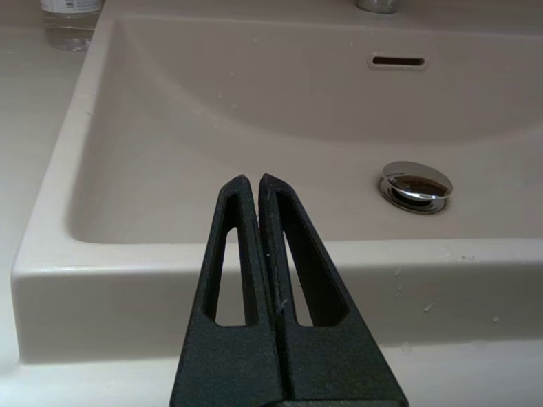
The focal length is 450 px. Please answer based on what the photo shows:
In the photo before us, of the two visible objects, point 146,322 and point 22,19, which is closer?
point 146,322

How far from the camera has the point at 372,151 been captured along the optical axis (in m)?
0.525

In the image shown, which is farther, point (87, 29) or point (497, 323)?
point (87, 29)

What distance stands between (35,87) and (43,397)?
314 millimetres

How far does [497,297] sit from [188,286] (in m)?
0.145

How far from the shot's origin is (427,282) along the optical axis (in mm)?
206

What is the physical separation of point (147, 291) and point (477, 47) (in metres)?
0.488

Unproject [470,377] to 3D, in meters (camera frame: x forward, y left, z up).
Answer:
(0.225, -0.093, -0.083)

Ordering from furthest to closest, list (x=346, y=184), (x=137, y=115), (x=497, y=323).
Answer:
(x=346, y=184) > (x=137, y=115) > (x=497, y=323)

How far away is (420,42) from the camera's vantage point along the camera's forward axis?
20.08 inches

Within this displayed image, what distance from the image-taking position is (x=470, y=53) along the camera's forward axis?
0.527 m

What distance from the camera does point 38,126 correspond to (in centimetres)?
34.7

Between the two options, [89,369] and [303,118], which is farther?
[303,118]

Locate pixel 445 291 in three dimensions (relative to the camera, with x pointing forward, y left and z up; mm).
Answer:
(212, -77, -39)

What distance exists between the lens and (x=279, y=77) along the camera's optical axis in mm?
486

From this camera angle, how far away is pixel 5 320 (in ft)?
0.684

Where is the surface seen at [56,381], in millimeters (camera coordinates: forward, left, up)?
(184, 94, -78)

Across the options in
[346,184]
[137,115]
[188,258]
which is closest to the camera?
[188,258]

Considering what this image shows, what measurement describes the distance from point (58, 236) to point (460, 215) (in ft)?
1.236

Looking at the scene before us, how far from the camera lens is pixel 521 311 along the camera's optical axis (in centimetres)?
23.2

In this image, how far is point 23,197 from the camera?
0.279 metres

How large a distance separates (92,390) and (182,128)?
29.4 cm

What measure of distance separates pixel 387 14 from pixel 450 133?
15.5 cm
